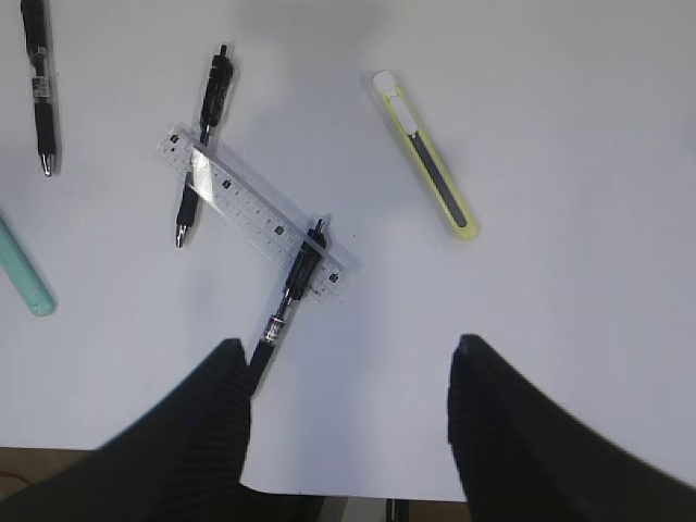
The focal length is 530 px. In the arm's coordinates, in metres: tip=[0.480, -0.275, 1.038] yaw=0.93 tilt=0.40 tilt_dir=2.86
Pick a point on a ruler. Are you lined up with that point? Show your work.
Ruler: at (231, 187)
Spot straight below the gripper: (390, 259)
Gap right in the picture ≈ -0.111 m
Gap up in the picture ≈ 0.050 m
Picture right, in the arm's axes = (cos(yaw), sin(yaw)) = (cos(0.93), sin(0.93)) = (0.598, 0.802)
Picture up, in the arm's axes = (-sin(yaw), cos(yaw)) = (-0.802, 0.598)
Move = gap right × picture right + gap up × picture up = -0.111 × (0.598, 0.802) + 0.050 × (-0.802, 0.598) = (-0.106, -0.059) m
Target = tip + move = (0.480, -0.275) + (-0.106, -0.059) = (0.374, -0.334) m
Distance to move = √((-0.106)² + (-0.059)²) = 0.121 m
Lined up (within 0.02 m)? 0.121 ≥ 0.02, so no
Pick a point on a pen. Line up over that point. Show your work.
Pen: at (35, 15)
Spot straight below the gripper: (390, 259)
Gap right in the picture ≈ -0.264 m
Gap up in the picture ≈ 0.177 m
Picture right, in the arm's axes = (cos(yaw), sin(yaw)) = (cos(0.93), sin(0.93)) = (0.598, 0.802)
Picture up, in the arm's axes = (-sin(yaw), cos(yaw)) = (-0.802, 0.598)
Move = gap right × picture right + gap up × picture up = -0.264 × (0.598, 0.802) + 0.177 × (-0.802, 0.598) = (-0.300, -0.106) m
Target = tip + move = (0.480, -0.275) + (-0.300, -0.106) = (0.180, -0.381) m
Distance to move = √((-0.300)² + (-0.106)²) = 0.318 m
Lined up before moving (within 0.02 m)? 0.318 ≥ 0.02, so no
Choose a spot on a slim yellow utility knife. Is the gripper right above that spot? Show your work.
Slim yellow utility knife: at (417, 140)
Spot straight below the gripper: (390, 259)
Gap right in the picture ≈ 0.017 m
Gap up in the picture ≈ 0.080 m
Picture right, in the arm's axes = (cos(yaw), sin(yaw)) = (cos(0.93), sin(0.93)) = (0.598, 0.802)
Picture up, in the arm's axes = (-sin(yaw), cos(yaw)) = (-0.802, 0.598)
Move = gap right × picture right + gap up × picture up = 0.017 × (0.598, 0.802) + 0.080 × (-0.802, 0.598) = (-0.054, 0.061) m
Target = tip + move = (0.480, -0.275) + (-0.054, 0.061) = (0.426, -0.214) m
Distance to move = √((-0.054)² + 0.061²) = 0.081 m
Lined up (within 0.02 m)? 0.081 ≥ 0.02, so no
